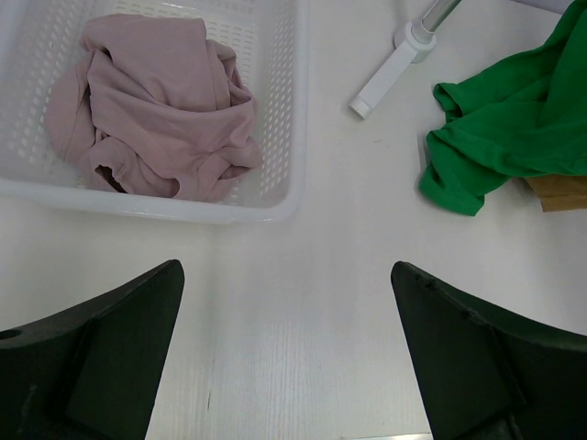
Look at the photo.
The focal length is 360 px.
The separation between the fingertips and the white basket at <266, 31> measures sixteen inches.
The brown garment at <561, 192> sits eighteen inches from the gripper's fingertips.
